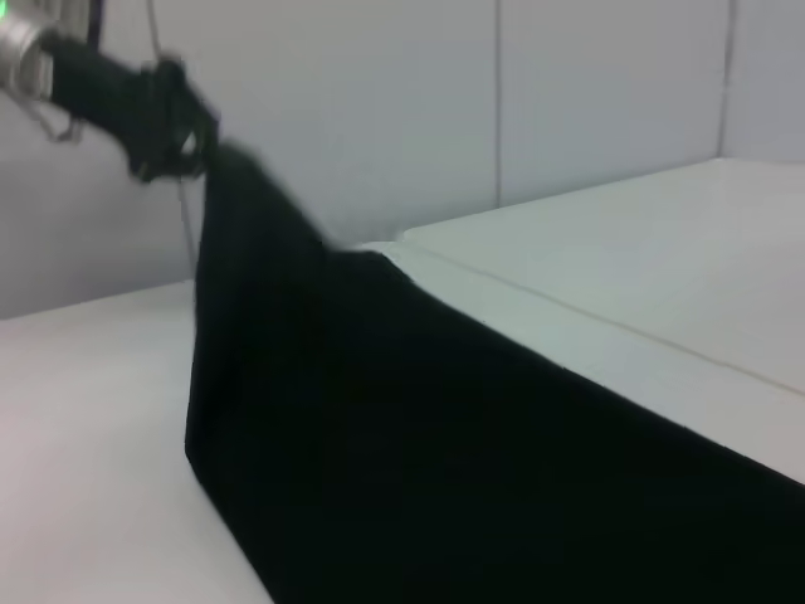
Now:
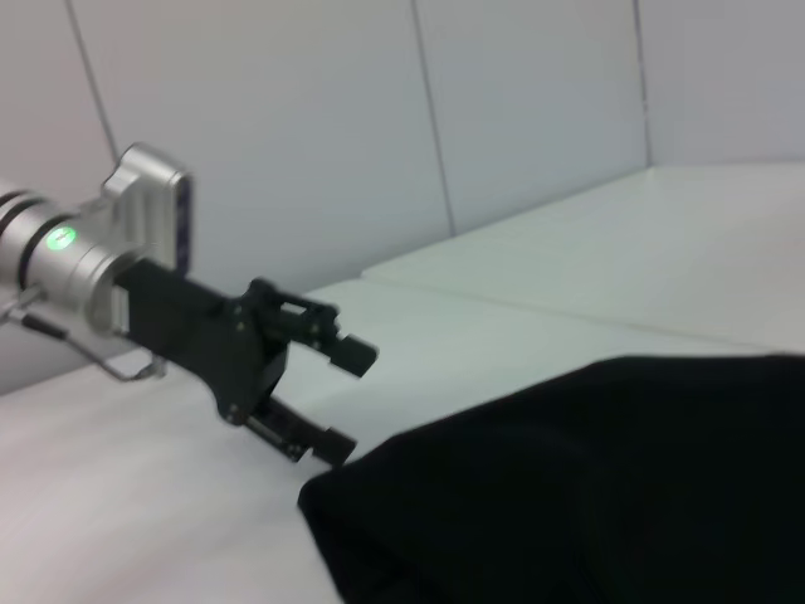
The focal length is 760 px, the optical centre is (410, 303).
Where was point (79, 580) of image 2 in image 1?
[57, 543]
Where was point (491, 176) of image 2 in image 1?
[547, 148]
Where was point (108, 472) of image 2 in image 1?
[108, 423]
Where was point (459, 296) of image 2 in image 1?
[494, 278]
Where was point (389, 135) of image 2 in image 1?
[446, 93]
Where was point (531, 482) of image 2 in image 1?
[533, 514]
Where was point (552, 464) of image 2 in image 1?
[559, 497]
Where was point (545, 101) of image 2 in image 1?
[617, 74]
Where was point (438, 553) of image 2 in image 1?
[421, 582]
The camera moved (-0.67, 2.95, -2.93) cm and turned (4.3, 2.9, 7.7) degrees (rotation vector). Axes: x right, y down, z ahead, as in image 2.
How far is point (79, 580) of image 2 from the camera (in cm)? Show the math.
Match in image 1: (57, 543)
Lens distortion: small
Corrected for the turn = (57, 543) rotated by (-4.3, -2.9, -7.7) degrees = (39, 665)
Disparity in y = 665 - 580 = 85 px
Pixels from centre = 665 - 303 = 362 px
Depth = (focal length * move down - pixels from centre * move ahead) / disparity = (760 * 2.95 - 362 * (-2.93)) / 85 = (2242 - (-1060.66)) / 85 = 3302.66 / 85 = 38.9 cm
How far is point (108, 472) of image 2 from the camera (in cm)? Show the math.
Match in image 1: (108, 423)
Lens distortion: small
Corrected for the turn = (108, 423) rotated by (-4.3, -2.9, -7.7) degrees = (81, 529)
Disparity in y = 529 - 472 = 57 px
Pixels from centre = 529 - 303 = 226 px
Depth = (focal length * move down - pixels from centre * move ahead) / disparity = (760 * 2.95 - 226 * (-2.93)) / 57 = (2242 - (-662.18)) / 57 = 2904.18 / 57 = 51.0 cm
